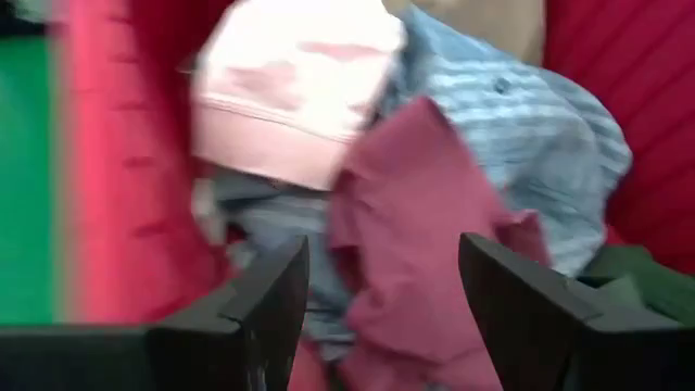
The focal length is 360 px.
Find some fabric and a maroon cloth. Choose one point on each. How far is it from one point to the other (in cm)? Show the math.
Fabric: pixel (288, 86), depth ≈ 23.5 cm
Maroon cloth: pixel (619, 45), depth ≈ 31.7 cm
Gap in the image plane ≈ 29.3 cm
Depth gap = 31.7 - 23.5 = 8.2 cm
Total distance = sqrt(gap in the image plane^2 + depth gap^2) = sqrt(29.3^2 + 8.2^2) = 30.4 cm
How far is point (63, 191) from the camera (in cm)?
34.1
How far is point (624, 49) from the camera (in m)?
0.314
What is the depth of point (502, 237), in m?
0.231
